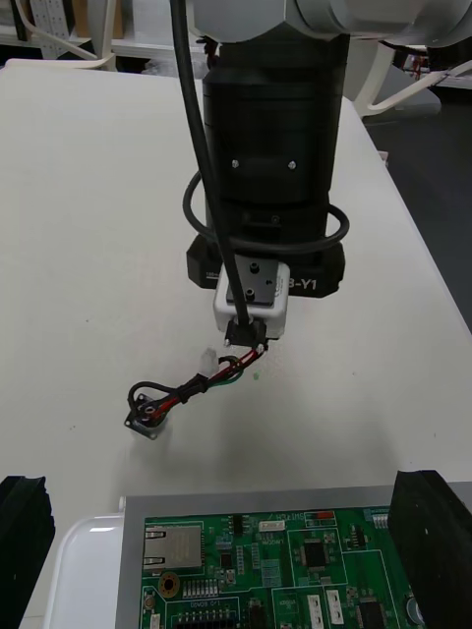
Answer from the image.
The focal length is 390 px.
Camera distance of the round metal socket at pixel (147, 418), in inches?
approx. 14.0 in
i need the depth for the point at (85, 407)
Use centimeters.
approx. 37.9 cm
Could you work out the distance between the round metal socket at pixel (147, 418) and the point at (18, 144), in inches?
approx. 19.7 in
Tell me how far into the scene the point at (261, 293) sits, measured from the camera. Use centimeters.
approx. 22.3 cm
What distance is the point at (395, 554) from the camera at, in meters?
approx. 0.187 m
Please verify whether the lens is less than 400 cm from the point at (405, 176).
yes
